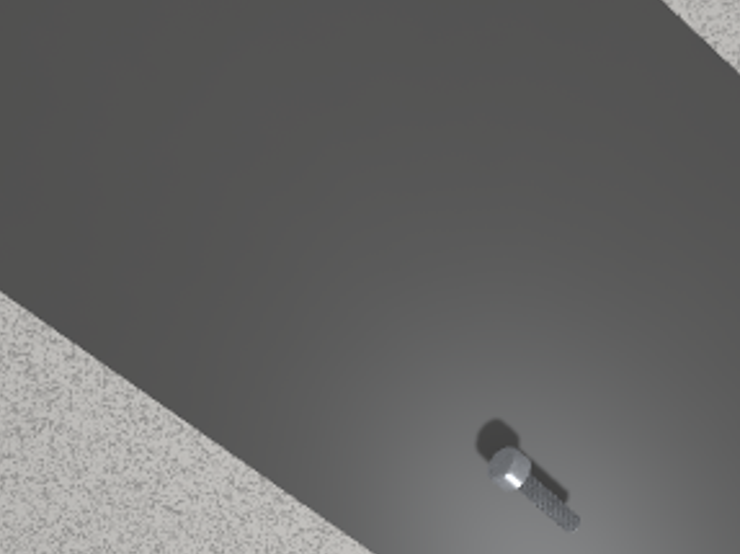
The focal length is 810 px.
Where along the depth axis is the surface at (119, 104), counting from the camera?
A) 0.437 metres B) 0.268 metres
B
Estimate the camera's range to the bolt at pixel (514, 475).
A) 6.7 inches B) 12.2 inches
B
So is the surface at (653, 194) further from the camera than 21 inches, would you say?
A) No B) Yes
A
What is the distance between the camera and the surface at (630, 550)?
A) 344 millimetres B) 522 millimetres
A
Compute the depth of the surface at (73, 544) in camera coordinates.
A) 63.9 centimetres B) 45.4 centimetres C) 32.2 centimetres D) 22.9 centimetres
C
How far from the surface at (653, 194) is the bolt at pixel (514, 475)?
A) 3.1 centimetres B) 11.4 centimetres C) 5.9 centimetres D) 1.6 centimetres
B
